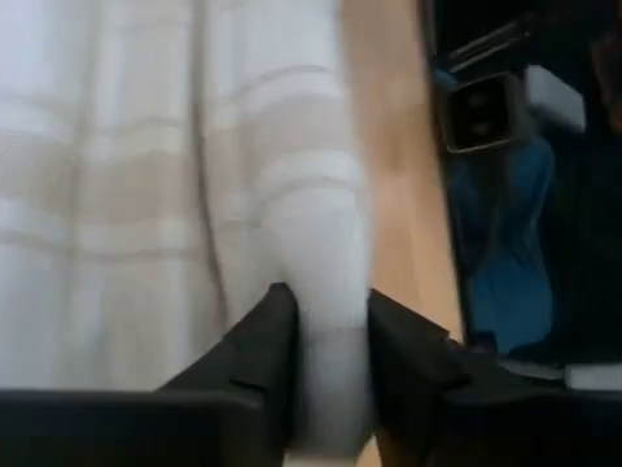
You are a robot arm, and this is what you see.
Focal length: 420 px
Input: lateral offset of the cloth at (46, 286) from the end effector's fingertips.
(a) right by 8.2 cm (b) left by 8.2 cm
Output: (b)
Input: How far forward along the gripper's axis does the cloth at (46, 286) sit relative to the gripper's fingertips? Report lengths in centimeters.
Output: 1.6 cm
